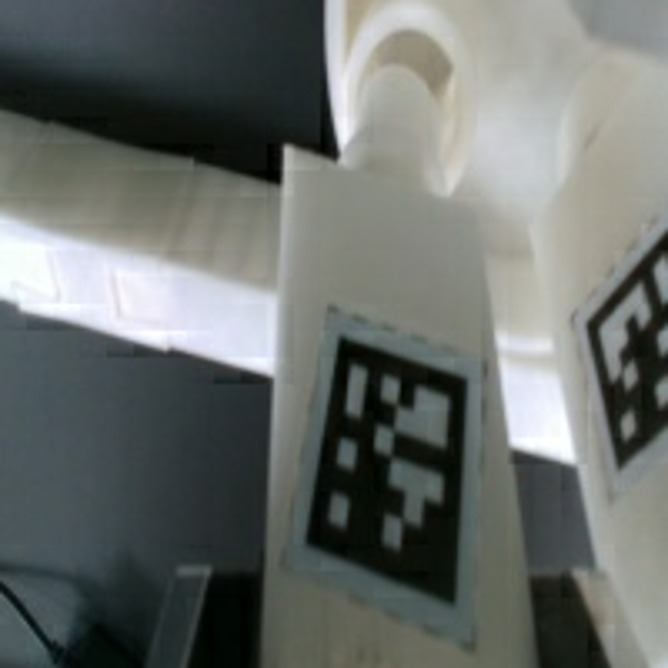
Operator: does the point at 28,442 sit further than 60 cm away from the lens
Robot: No.
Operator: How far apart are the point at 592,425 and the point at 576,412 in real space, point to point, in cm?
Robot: I get 0.5 cm.
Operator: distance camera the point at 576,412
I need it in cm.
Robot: 11.4 cm, roughly.
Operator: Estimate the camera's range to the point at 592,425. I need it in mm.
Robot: Close to 110 mm.
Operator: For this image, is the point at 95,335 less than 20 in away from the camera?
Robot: Yes.
